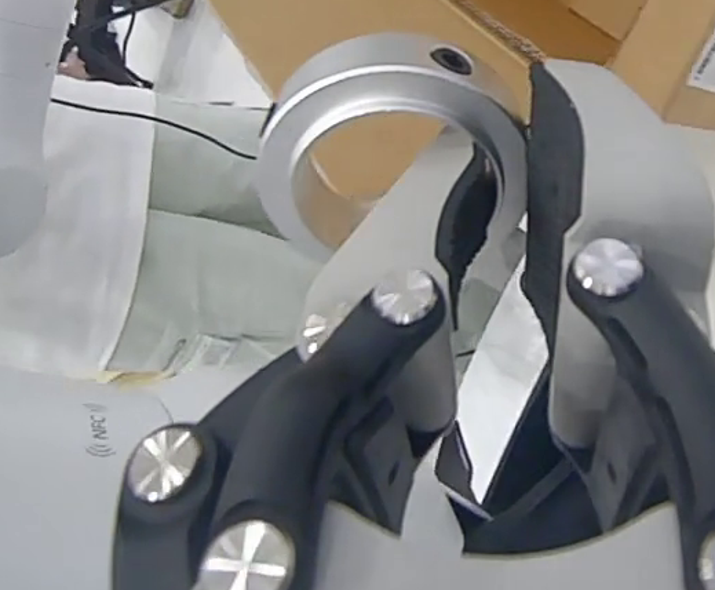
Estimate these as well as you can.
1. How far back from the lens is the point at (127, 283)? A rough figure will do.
845 millimeters
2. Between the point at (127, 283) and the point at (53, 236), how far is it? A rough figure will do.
92 millimeters
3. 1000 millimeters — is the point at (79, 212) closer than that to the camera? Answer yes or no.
yes
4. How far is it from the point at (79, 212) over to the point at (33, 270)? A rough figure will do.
73 millimeters
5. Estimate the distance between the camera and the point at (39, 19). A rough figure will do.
605 millimeters
